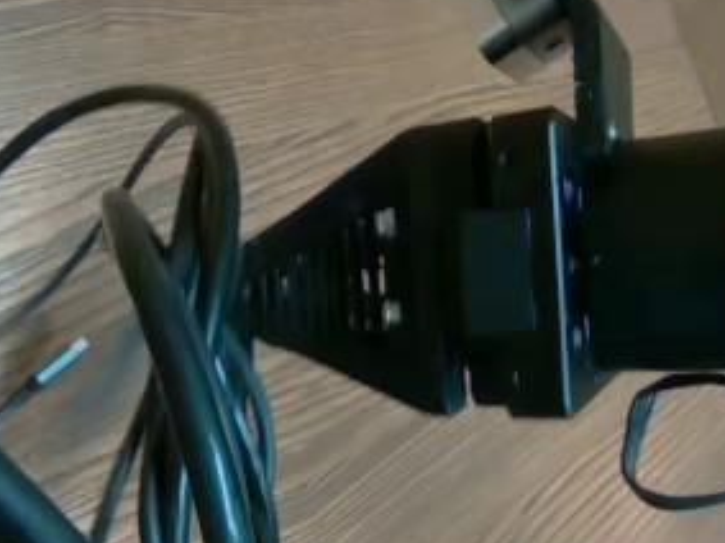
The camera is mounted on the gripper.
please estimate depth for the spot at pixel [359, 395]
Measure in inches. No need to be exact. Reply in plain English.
The estimated depth of the spot at pixel [359, 395] from the camera is 20 in.

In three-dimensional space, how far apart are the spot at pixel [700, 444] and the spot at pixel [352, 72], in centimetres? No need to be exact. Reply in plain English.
distance from the spot at pixel [700, 444] to the spot at pixel [352, 72] is roughly 45 cm

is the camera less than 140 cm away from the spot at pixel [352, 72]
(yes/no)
yes

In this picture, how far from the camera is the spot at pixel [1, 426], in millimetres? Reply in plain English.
The spot at pixel [1, 426] lies at roughly 359 mm from the camera.

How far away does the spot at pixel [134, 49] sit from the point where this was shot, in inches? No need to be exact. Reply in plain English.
The spot at pixel [134, 49] lies at roughly 18 in from the camera.

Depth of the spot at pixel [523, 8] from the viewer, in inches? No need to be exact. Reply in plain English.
Relative to the camera, the spot at pixel [523, 8] sits at a depth of 8 in.

